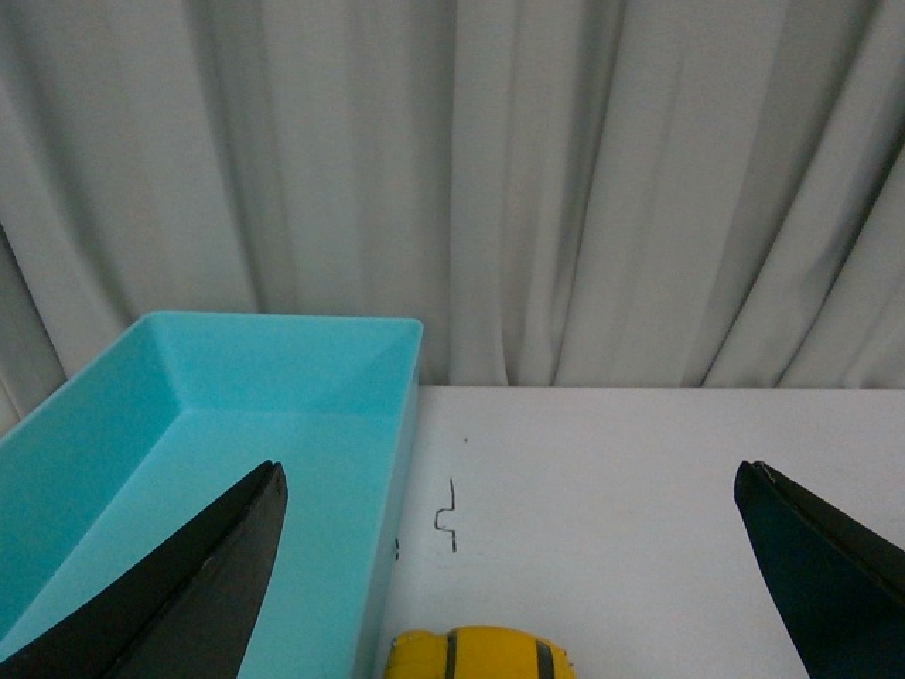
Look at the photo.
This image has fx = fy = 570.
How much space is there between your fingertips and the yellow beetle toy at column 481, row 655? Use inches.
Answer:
Looks like 9.8 in.
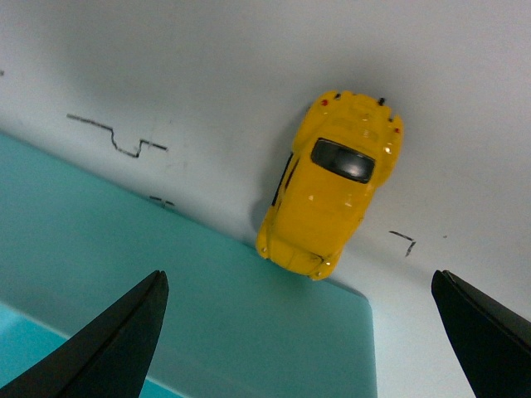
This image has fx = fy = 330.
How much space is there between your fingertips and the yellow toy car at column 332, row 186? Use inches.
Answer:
Looks like 2.0 in.
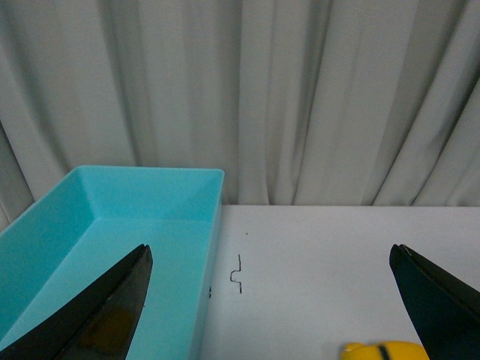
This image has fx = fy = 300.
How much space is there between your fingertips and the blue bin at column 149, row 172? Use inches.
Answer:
Looks like 16.2 in.
